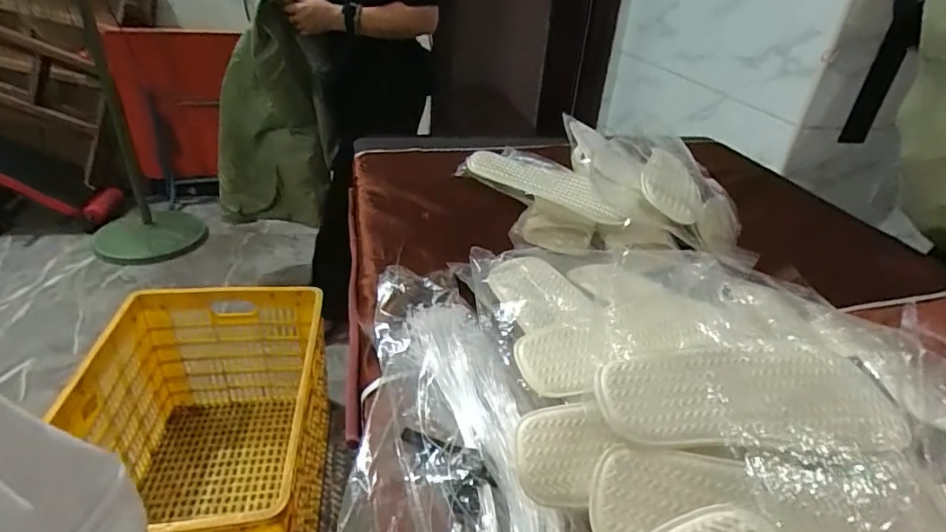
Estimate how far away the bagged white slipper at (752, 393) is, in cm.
43.3
